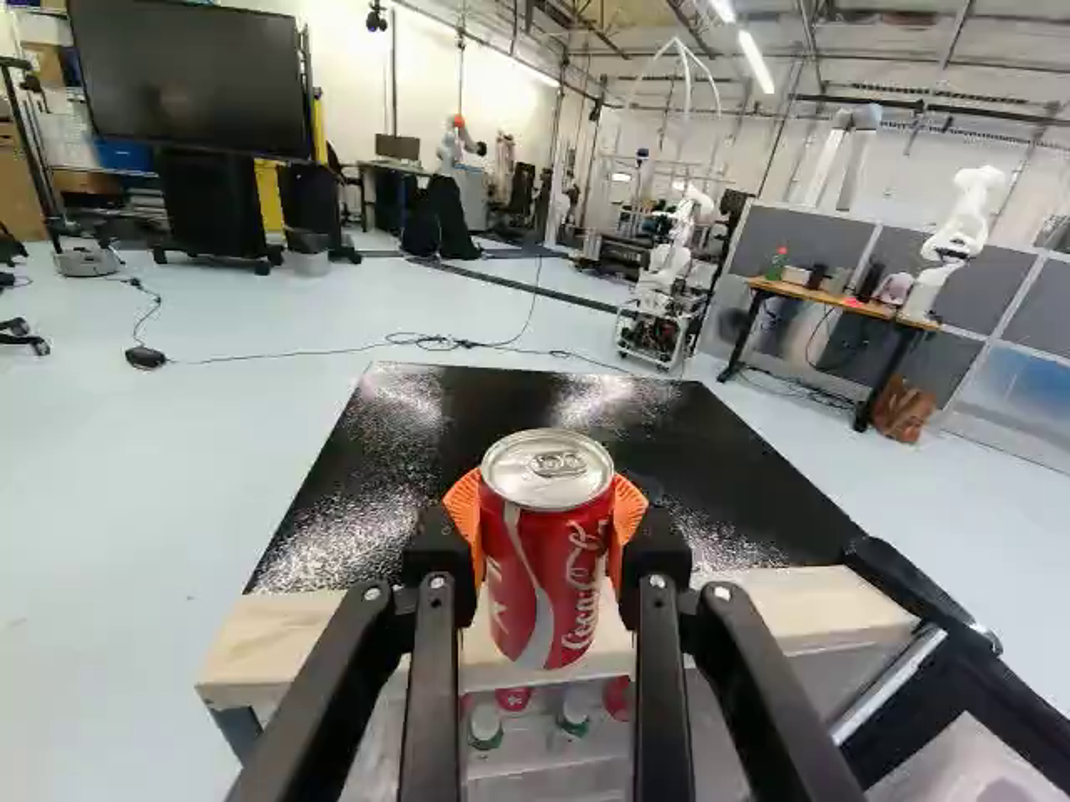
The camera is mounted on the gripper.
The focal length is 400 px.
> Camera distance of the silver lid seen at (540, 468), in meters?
0.180
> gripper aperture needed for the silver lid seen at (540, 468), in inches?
2.3
